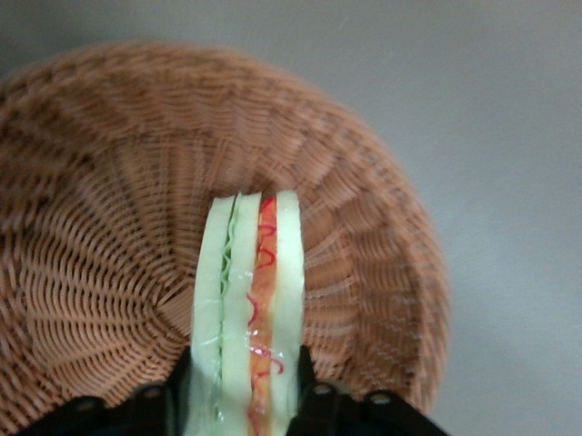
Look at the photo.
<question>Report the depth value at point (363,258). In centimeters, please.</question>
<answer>Depth: 20.1 cm.</answer>
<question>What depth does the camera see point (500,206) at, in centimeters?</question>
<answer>22.2 cm.</answer>
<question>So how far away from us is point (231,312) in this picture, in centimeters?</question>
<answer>I'd estimate 15.0 cm.</answer>
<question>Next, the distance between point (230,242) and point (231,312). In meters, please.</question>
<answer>Looks like 0.031 m.</answer>
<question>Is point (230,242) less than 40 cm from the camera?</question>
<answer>Yes.</answer>
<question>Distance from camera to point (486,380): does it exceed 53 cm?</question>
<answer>No.</answer>
